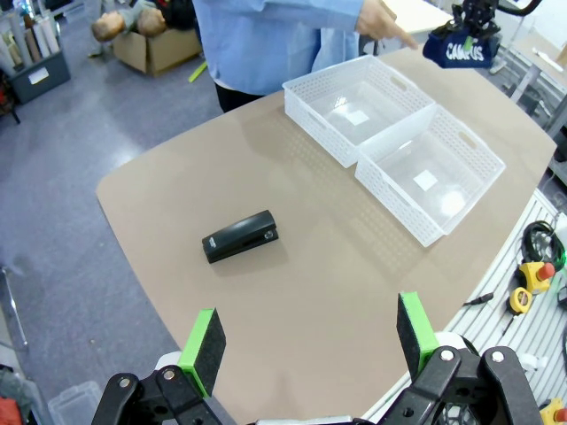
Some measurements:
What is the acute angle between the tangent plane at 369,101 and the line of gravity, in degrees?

89 degrees

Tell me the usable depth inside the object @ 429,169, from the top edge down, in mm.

72 millimeters

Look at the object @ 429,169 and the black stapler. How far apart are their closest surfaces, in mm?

190 millimeters

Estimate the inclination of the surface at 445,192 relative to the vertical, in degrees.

90 degrees

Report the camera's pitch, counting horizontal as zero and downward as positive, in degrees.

58 degrees

